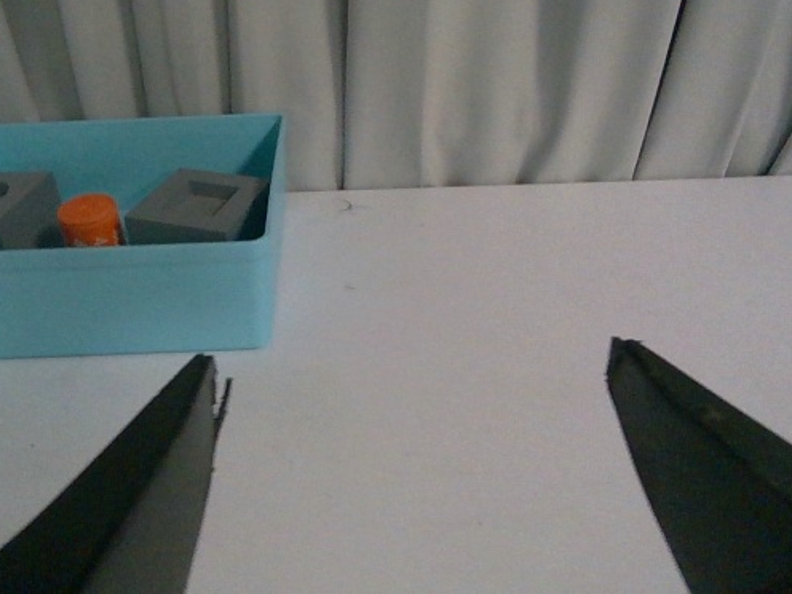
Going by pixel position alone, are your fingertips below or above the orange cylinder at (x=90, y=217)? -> below
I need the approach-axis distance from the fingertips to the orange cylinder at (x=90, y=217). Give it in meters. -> 0.354 m
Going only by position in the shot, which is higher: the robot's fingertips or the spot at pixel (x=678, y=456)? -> the robot's fingertips
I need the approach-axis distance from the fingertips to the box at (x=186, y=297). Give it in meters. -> 0.286 m
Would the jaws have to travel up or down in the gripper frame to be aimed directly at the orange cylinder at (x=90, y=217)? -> down
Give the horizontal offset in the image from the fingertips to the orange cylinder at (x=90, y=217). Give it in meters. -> left by 0.201 m
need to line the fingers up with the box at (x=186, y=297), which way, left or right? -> left
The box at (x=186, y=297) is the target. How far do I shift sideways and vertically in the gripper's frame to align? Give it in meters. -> left by 0.114 m, then down by 0.205 m
